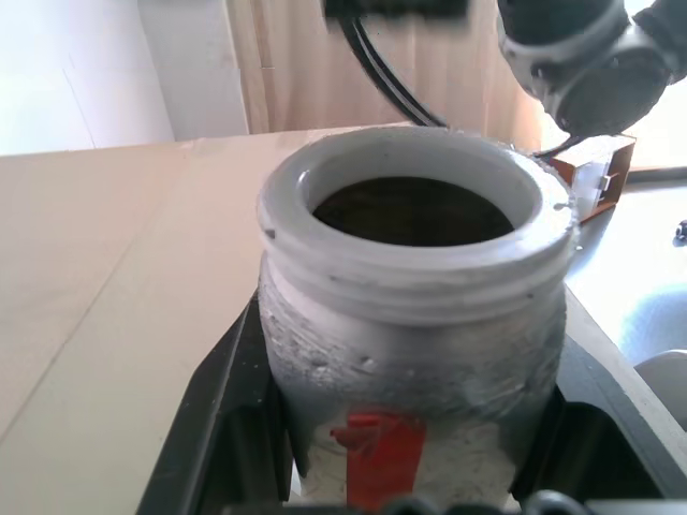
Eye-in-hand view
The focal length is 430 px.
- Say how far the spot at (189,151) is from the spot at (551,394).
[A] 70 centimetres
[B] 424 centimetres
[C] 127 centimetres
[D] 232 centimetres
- [A] 70 centimetres
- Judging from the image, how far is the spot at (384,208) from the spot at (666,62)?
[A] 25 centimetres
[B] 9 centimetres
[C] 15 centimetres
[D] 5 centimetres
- [A] 25 centimetres
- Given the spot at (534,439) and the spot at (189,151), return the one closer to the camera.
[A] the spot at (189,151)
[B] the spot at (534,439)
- [B] the spot at (534,439)
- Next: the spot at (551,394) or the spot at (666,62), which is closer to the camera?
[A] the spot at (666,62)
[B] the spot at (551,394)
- [B] the spot at (551,394)
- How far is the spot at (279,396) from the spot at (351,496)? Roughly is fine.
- 2 centimetres
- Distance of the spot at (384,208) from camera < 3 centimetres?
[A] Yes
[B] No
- [B] No
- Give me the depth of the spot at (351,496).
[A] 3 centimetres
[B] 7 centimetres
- [B] 7 centimetres
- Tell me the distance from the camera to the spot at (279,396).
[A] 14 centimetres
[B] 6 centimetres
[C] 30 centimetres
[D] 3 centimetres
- [B] 6 centimetres
